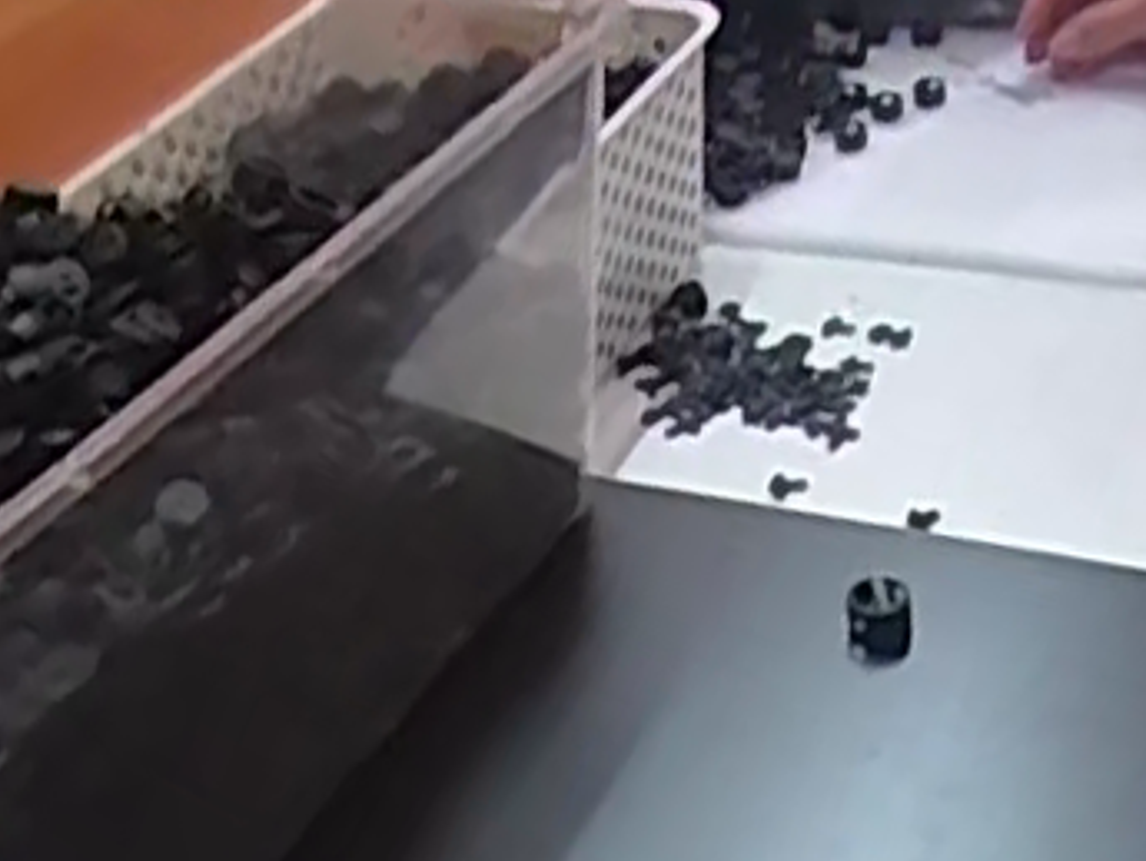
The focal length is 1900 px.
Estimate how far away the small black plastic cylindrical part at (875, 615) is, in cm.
50.2
